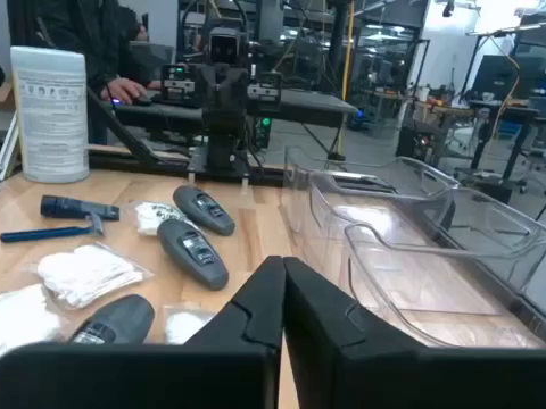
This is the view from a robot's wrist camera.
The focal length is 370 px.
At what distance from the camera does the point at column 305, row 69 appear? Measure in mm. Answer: 1498 mm
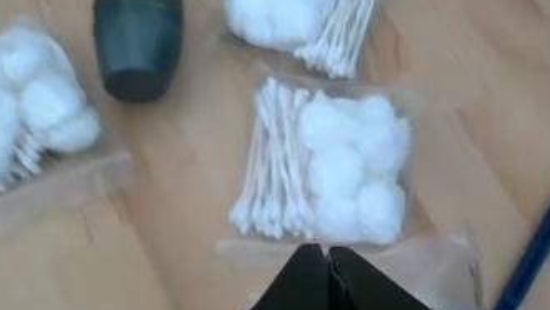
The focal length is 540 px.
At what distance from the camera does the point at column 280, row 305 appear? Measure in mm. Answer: 77 mm
